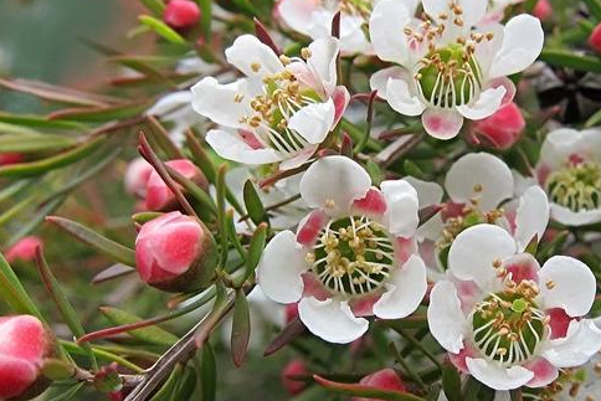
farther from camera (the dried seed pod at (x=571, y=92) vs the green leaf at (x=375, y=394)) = dried seed pod
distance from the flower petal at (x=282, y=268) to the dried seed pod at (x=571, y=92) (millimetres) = 50
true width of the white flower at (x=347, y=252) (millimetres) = 18
